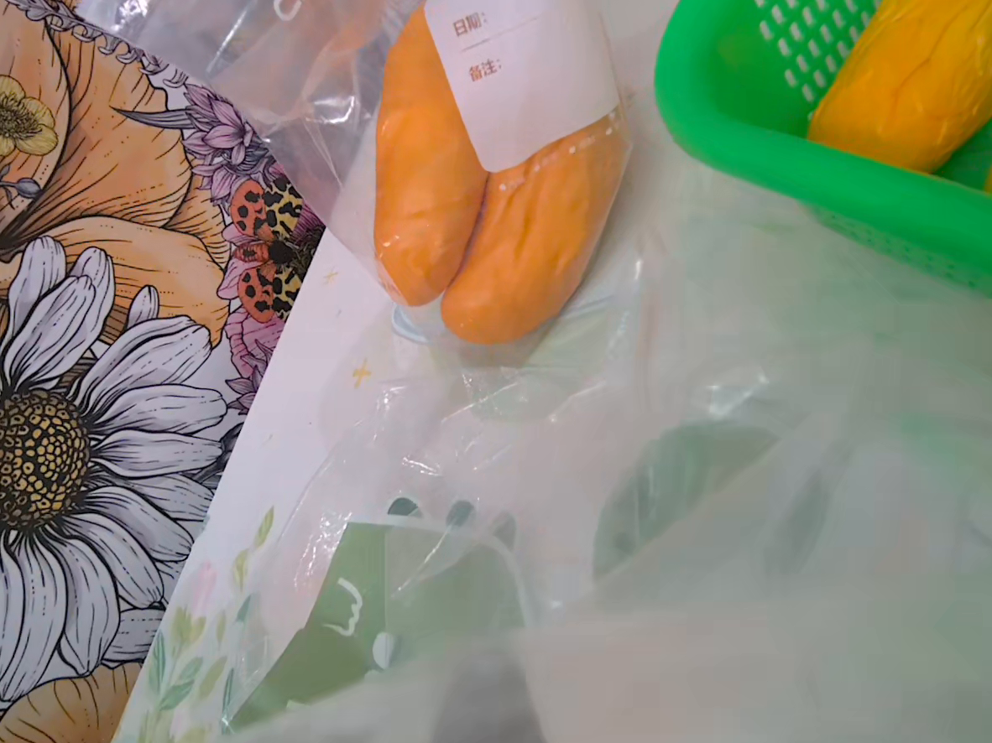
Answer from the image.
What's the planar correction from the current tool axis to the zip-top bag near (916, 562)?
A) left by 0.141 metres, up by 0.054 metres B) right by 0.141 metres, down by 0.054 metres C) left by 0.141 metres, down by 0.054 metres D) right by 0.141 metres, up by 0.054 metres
B
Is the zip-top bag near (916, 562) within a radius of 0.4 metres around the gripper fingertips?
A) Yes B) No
A
